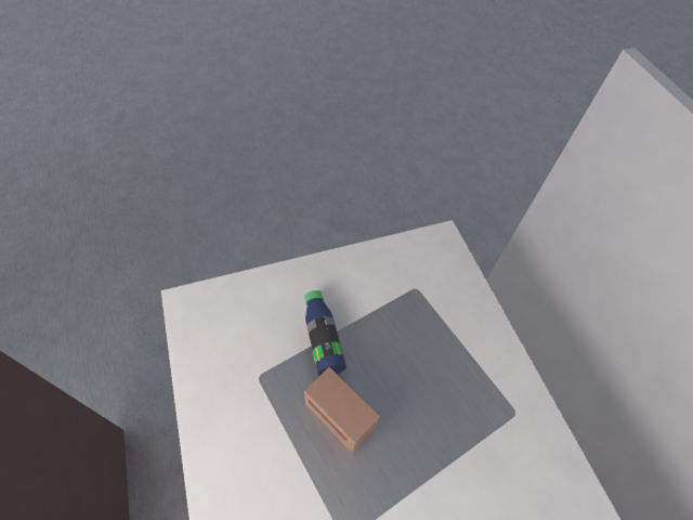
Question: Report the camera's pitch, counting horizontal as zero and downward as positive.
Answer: Around 57 deg.

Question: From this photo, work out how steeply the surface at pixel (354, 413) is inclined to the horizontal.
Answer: Around 0 deg.

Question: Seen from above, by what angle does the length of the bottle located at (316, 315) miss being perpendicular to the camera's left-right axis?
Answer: Around 19 deg.

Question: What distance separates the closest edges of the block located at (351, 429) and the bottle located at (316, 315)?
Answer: Around 0.8 centimeters.

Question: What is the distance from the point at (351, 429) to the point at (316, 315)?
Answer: Around 18.0 centimeters.

